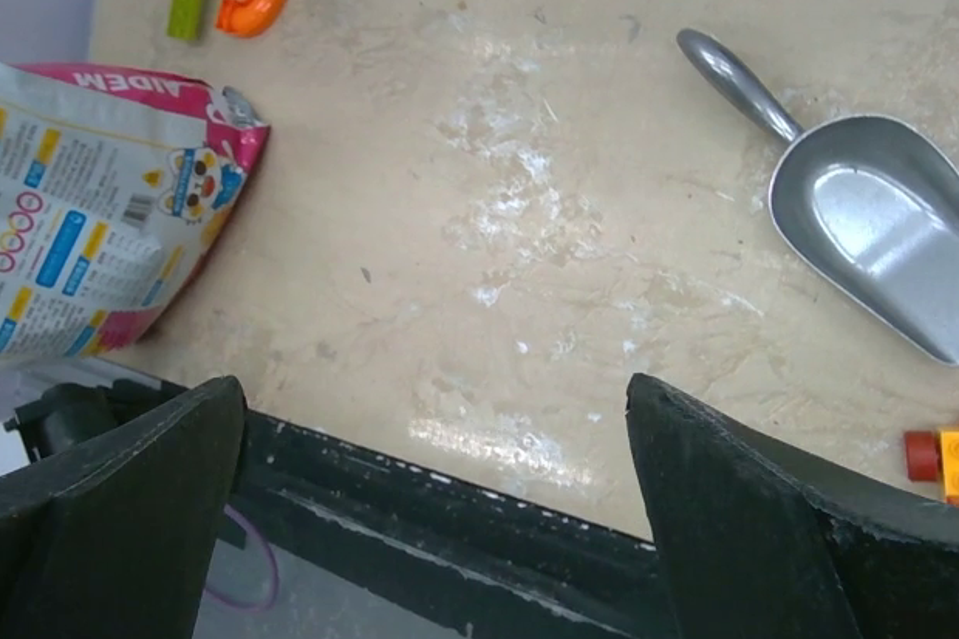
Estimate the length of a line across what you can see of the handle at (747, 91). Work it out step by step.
Actual size ≈ 8.9 cm
Opposite edges: (681, 31), (796, 137)
Apparent size = √((796 - 681)² + (137 - 31)²) = 156 px
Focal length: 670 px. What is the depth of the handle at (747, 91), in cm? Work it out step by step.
Distance from the camera = focal length · actual size / apparent size = 670 · 8.9 / 156 = 38.2 cm
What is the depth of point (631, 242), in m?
0.445
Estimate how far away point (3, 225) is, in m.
0.509
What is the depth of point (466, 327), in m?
0.509
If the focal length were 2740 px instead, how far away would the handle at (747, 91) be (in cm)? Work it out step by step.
Distance from the camera = focal length · actual size / apparent size = 2740 · 8.9 / 156 = 156.3 cm
